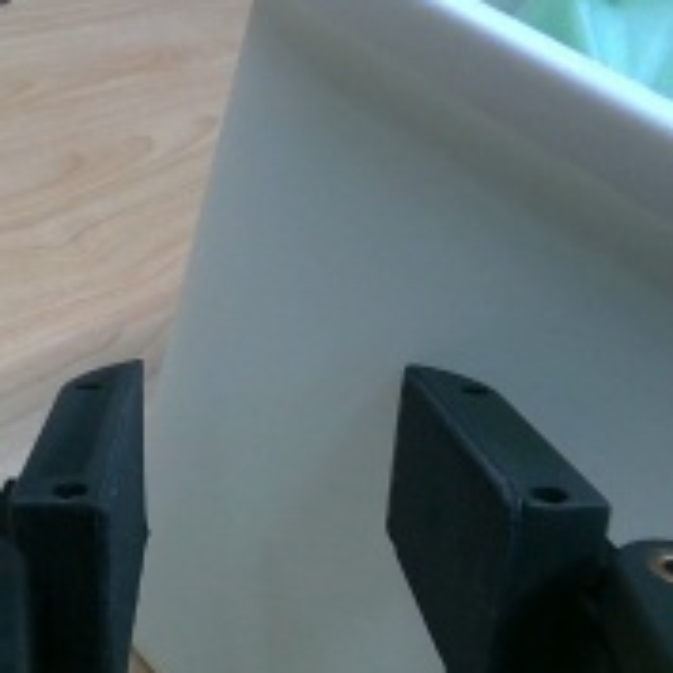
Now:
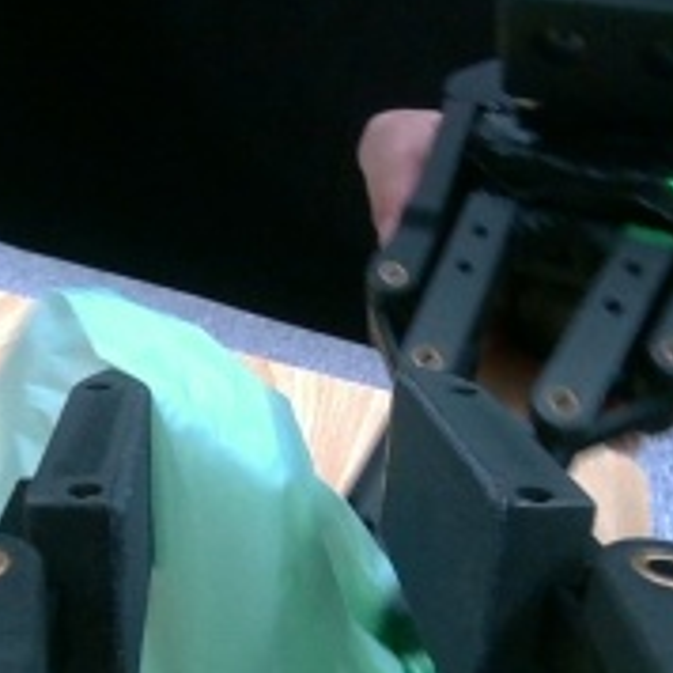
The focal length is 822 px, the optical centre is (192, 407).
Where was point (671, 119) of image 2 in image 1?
out of view
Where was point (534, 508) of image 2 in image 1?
on the gripper
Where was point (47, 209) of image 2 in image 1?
hidden
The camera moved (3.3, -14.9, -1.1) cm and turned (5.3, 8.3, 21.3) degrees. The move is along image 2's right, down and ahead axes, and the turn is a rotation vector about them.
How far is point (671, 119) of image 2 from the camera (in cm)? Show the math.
Same point in image 1: out of view, so can't triangulate
Depth by eye ≈ 16.7 cm
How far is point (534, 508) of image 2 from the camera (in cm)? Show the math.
Same point in image 1: it moves with the camera, so can't triangulate
Depth by eye ≈ 7.6 cm
